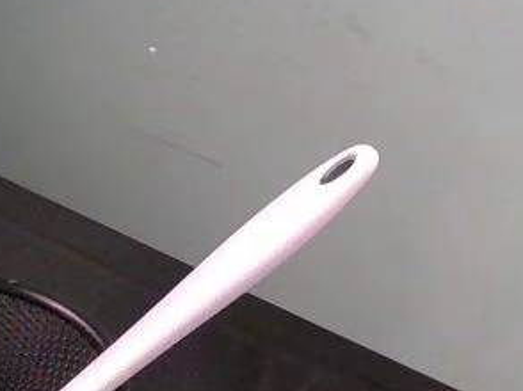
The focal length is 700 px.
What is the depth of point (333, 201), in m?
0.176
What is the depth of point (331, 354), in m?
0.416
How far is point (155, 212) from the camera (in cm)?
80.7
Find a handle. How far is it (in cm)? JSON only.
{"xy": [287, 223], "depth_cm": 17.7}
